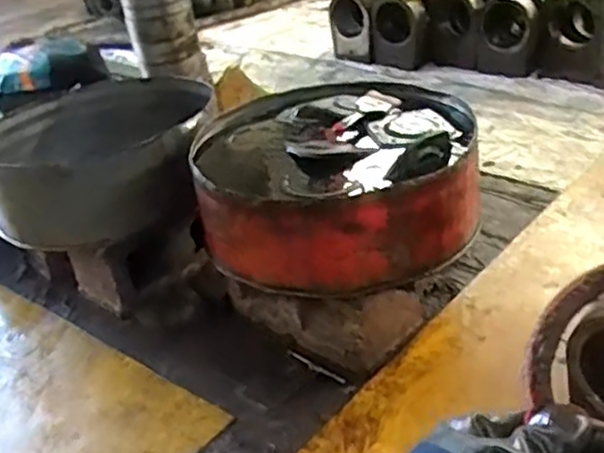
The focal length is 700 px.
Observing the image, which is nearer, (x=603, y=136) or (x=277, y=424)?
(x=277, y=424)

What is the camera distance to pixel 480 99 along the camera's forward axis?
7.452ft

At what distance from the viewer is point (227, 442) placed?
115.1cm

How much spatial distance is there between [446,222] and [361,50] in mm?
1604

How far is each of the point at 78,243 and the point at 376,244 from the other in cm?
65.0

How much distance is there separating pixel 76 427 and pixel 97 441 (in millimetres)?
54

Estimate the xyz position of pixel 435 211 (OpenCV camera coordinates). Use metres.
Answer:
(0.219, -0.024, 1.133)

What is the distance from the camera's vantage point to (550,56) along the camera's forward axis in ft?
7.736

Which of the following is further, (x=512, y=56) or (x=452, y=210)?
(x=512, y=56)

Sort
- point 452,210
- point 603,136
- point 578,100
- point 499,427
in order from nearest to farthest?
point 499,427
point 452,210
point 603,136
point 578,100

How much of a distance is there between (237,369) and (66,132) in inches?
28.18

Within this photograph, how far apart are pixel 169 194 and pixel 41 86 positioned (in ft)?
1.722

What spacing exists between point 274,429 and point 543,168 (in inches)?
43.37

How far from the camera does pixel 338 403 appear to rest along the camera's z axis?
1.187 metres

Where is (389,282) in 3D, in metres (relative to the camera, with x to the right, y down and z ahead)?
(0.149, 0.095, 1.184)

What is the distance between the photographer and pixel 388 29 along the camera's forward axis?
2.563 metres

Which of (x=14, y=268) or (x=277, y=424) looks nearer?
(x=277, y=424)

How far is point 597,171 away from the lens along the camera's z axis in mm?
1805

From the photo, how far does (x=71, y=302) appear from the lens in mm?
1540

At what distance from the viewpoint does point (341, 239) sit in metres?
1.115

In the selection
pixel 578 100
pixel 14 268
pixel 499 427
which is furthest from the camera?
pixel 578 100

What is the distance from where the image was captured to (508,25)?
7.796ft

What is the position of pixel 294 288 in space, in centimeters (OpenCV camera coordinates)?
(-1.2, 10.9, 121.9)
